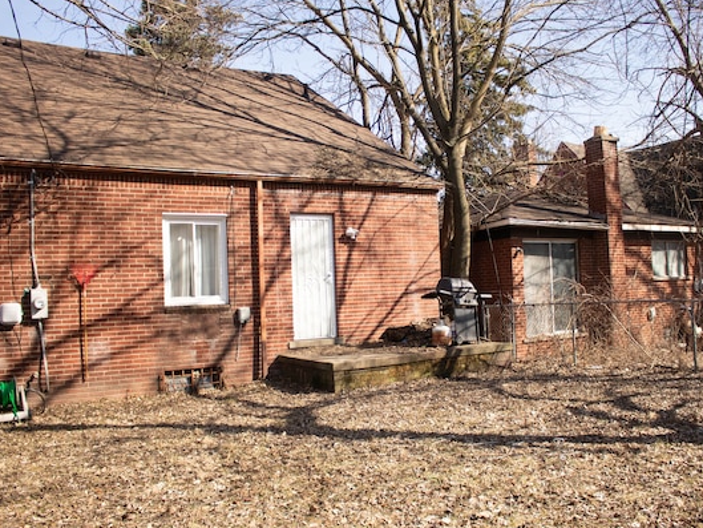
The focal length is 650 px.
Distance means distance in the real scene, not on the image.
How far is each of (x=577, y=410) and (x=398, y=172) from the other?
237 inches

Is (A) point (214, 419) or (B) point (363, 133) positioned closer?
(A) point (214, 419)

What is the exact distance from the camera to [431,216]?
12219 millimetres

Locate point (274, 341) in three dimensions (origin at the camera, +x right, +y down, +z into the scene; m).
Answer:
(-1.24, 1.24, 10.46)

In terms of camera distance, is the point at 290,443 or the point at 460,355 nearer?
the point at 290,443

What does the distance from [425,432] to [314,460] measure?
1359 mm

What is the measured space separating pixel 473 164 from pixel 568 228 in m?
2.62

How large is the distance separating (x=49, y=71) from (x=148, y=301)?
5.31 metres

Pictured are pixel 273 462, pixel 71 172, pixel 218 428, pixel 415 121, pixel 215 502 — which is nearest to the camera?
pixel 215 502

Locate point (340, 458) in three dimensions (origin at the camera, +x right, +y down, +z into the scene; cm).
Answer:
(-10, 181, 604)

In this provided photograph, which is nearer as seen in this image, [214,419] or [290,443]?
[290,443]

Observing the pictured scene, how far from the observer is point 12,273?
863 centimetres

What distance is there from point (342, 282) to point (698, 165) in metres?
7.08

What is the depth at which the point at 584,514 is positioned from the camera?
4.51 meters

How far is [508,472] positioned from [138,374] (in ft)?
19.2

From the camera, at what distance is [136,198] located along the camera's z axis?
9533 mm

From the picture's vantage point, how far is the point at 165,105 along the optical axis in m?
12.1

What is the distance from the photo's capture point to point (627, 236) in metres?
15.9

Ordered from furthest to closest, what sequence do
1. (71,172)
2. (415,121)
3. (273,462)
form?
(415,121), (71,172), (273,462)

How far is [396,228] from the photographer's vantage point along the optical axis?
11.8m

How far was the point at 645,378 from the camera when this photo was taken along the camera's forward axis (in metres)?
9.15

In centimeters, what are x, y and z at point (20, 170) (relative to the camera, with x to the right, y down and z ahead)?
(-439, -124, 879)

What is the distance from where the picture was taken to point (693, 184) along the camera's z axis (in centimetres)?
956
